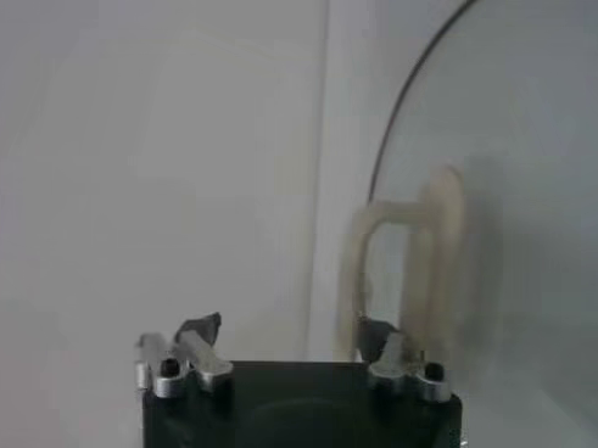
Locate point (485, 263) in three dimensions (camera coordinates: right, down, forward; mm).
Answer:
(86, 18, 191)

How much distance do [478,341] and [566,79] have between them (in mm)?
119

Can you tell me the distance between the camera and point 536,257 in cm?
16.3

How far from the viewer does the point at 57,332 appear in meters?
0.49

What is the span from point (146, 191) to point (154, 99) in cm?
10.7

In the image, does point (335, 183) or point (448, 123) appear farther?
point (335, 183)

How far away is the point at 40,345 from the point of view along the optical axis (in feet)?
1.59

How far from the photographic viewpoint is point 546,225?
0.16 meters

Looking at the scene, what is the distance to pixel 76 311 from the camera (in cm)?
48.4

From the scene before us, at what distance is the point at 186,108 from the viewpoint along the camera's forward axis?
0.45 metres

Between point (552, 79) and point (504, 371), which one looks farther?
point (504, 371)

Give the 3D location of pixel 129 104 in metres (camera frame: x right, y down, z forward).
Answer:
(-0.192, -0.135, 0.442)

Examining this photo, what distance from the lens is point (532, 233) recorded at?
164mm

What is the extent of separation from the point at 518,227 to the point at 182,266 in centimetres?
40.3

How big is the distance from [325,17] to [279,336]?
1.288 feet

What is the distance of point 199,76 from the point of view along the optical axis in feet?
1.47
